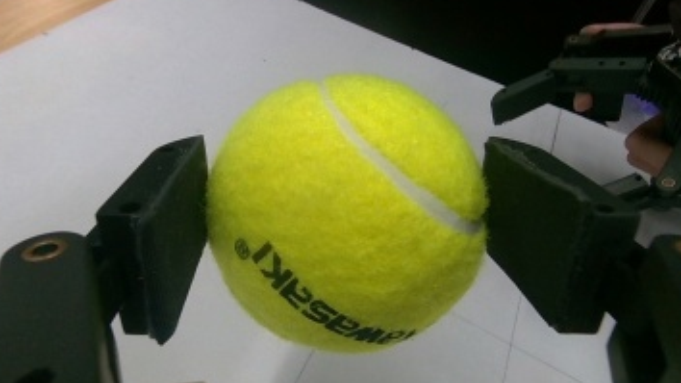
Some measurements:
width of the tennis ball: 64 millimetres
